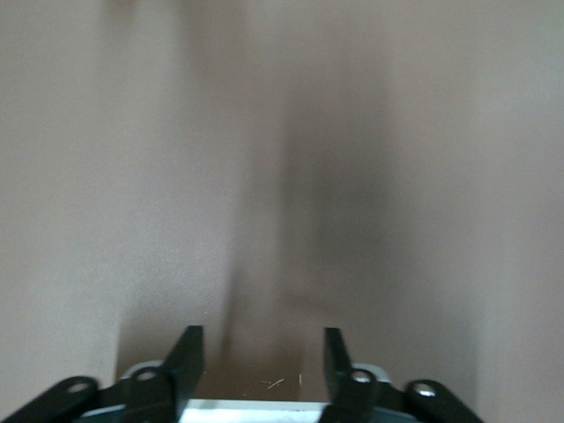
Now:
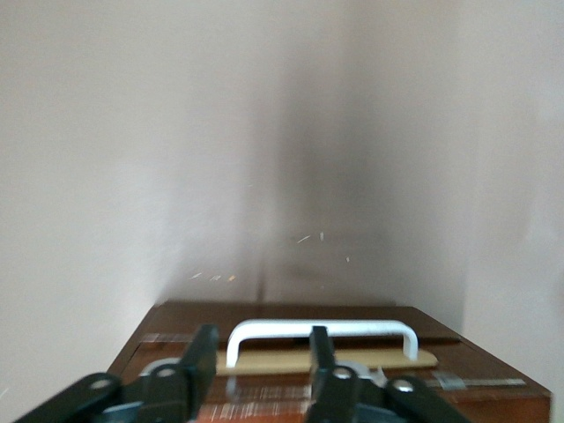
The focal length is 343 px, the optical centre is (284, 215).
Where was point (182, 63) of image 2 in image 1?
[130, 158]
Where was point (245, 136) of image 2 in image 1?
[205, 249]
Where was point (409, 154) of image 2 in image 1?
[417, 272]
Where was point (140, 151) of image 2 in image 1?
[65, 268]
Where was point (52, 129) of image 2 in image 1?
out of view
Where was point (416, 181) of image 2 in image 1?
[427, 306]
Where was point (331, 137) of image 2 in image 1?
[317, 250]
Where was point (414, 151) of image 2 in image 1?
[424, 267]
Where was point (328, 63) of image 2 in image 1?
[314, 160]
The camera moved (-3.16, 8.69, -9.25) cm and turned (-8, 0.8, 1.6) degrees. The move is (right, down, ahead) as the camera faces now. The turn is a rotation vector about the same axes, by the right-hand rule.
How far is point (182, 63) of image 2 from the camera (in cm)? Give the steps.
In image 1: (130, 158)
Lens distortion: small
Without the rotation = (130, 158) rotated by (8, -0.8, -1.6) degrees = (117, 111)
Parallax in x = 117 - 182 = -65 px
Pixels from centre = 117 - 284 = -167 px
Depth = (focal length * move right - pixels from centre * move ahead) / parallax = (343 * (-3.16) - (-167) * (-9.25)) / (-65) = (-1083.88 - 1544.75) / (-65) = -2628.63 / (-65) = 40.4 cm
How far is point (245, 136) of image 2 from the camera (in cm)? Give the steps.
In image 1: (205, 249)
Lens distortion: small
Without the rotation = (205, 249) rotated by (8, -0.8, -1.6) degrees = (201, 203)
Parallax in y = 203 - 136 = 67 px
Pixels from centre = 203 - 215 = -12 px
Depth = (focal length * move down - pixels from centre * move ahead) / parallax = (343 * 8.69 - (-12) * (-9.25)) / 67 = (2980.67 - 111) / 67 = 2869.67 / 67 = 42.8 cm
